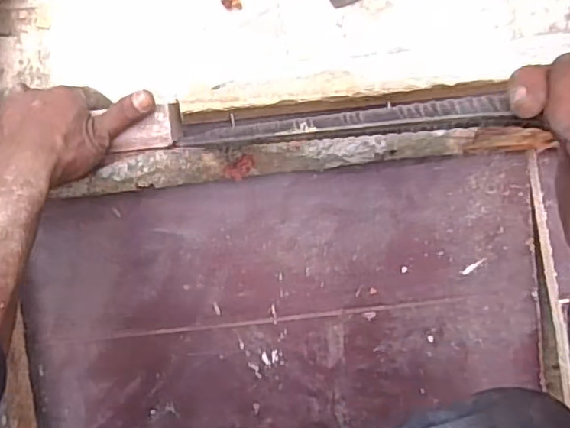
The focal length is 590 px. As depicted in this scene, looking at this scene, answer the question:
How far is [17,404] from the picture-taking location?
56.4 cm

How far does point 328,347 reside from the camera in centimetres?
59.6

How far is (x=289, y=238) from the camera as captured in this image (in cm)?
57.2

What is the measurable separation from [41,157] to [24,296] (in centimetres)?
22.8

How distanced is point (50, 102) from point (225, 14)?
0.250 meters

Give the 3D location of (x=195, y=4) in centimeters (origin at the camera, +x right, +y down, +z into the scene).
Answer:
(-10.1, -23.6, 64.2)

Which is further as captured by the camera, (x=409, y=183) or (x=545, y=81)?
(x=409, y=183)

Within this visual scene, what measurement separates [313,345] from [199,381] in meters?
0.121

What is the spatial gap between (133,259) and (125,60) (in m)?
0.232

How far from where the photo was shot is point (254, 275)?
580mm

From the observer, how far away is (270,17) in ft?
2.100

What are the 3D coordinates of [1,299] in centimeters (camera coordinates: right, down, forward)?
(-15.3, 4.6, 31.0)

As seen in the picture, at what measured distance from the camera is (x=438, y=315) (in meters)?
0.592

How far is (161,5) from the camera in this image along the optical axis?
646 millimetres

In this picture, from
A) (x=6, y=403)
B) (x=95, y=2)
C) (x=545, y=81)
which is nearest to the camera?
(x=545, y=81)

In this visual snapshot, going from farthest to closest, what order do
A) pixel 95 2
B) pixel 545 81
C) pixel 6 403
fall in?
1. pixel 95 2
2. pixel 6 403
3. pixel 545 81

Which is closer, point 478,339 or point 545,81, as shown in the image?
point 545,81

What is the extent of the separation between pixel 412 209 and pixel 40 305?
37.9cm

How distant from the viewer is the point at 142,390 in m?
0.607

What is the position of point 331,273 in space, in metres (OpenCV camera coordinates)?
(0.043, 0.056, 0.582)

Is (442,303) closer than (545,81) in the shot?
No

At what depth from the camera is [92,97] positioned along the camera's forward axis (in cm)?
51.1

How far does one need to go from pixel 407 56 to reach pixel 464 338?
0.909 feet
